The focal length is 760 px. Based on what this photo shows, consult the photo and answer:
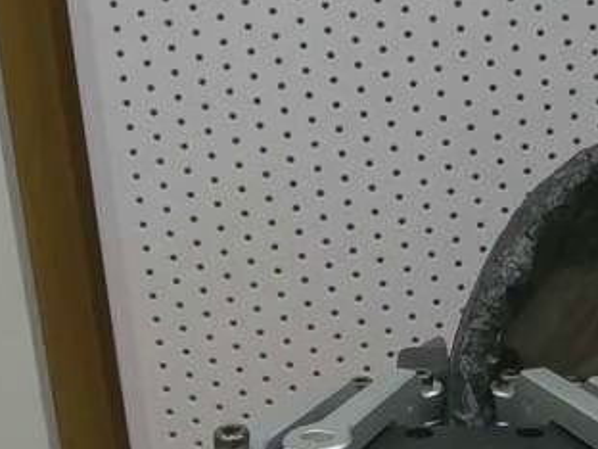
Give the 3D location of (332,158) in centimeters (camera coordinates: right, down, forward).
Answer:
(2.3, -4.3, 49.3)

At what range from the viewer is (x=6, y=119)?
1.880 feet

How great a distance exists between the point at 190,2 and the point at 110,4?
5.4 cm

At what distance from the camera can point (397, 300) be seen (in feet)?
1.64

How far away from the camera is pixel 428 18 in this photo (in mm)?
471

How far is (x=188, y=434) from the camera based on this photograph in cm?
53.4

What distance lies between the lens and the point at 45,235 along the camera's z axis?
59.4 cm

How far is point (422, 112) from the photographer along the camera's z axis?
48.0 centimetres

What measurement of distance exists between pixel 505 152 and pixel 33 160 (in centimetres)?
34.3

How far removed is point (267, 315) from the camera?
51.4 centimetres

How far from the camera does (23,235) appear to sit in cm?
58.2

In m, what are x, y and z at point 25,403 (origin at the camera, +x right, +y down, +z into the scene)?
(-0.195, 0.129, 0.593)

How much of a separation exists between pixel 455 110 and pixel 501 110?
30mm

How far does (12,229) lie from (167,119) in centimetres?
15.4

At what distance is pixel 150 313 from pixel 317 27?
22.1cm

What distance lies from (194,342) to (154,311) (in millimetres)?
35

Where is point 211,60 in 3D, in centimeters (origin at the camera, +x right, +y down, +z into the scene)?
(-5.4, -10.5, 49.6)

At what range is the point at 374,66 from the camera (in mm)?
480
